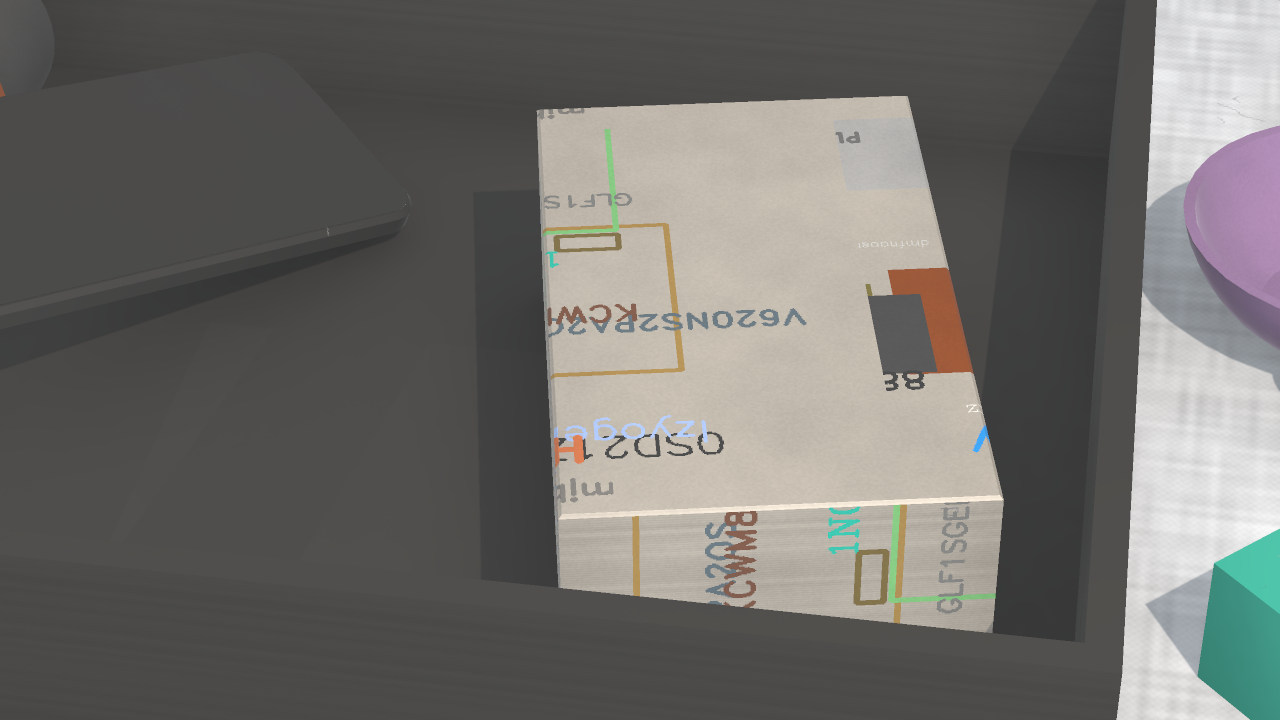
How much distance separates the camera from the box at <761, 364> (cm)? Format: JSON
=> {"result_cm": 68.1}
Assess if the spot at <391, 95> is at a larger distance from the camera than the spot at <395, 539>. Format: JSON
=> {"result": true}
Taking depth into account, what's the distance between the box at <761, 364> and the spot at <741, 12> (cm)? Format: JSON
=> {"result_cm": 19.2}
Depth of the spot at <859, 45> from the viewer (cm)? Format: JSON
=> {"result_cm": 84.5}
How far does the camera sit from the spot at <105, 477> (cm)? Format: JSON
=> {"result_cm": 74.4}
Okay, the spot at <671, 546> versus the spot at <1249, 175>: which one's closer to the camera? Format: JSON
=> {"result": "spot at <671, 546>"}
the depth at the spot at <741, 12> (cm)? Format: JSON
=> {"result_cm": 84.5}
